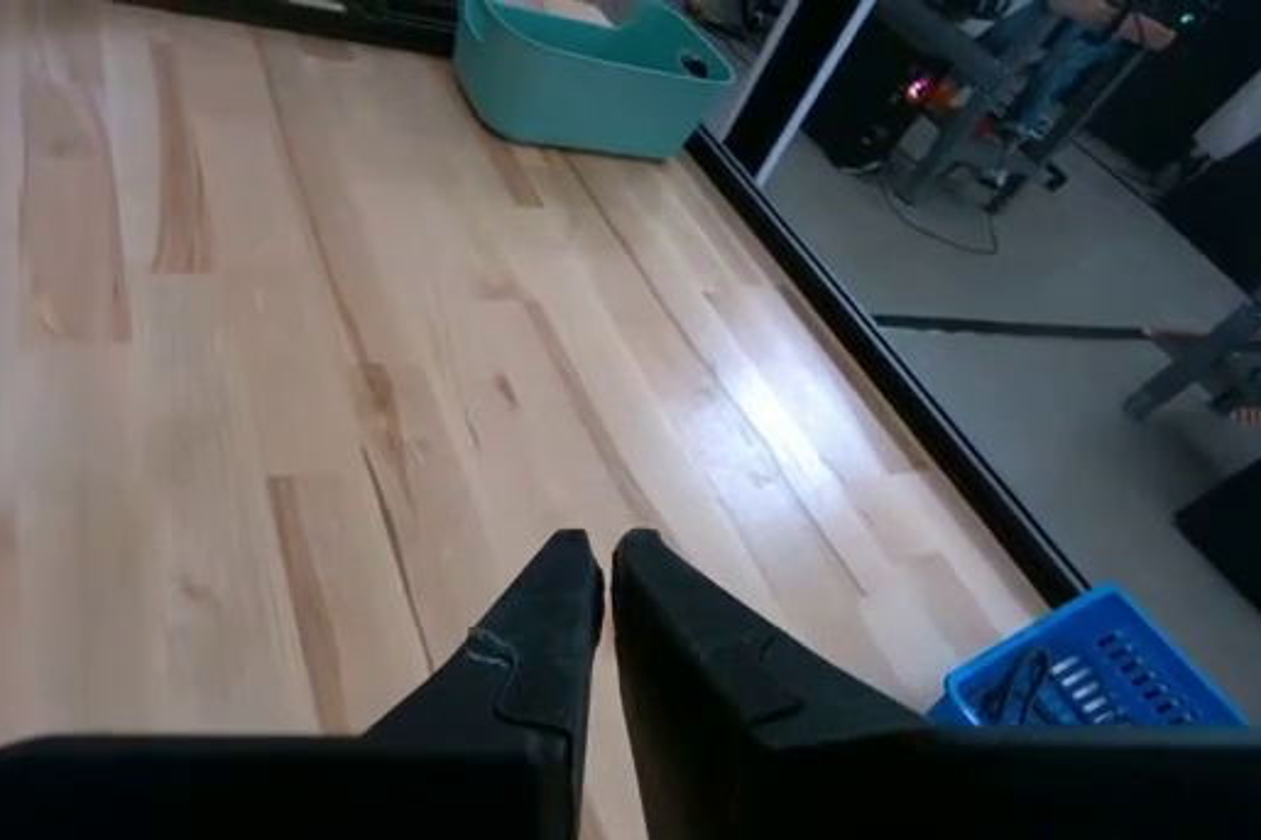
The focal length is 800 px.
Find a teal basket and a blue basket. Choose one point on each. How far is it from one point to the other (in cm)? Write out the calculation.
Teal basket: at (574, 84), depth ≈ 55.7 cm
Blue basket: at (1122, 682), depth ≈ 37.9 cm
Difference in the image plane ≈ 44.4 cm
Depth difference = 55.7 - 37.9 = 17.8 cm
Straight-line distance = √(difference in the image plane² + depth difference²) = √(44.4² + 17.8²) = 47.8 cm
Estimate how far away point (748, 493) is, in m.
0.42
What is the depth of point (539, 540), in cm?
35.6
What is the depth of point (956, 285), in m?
2.81
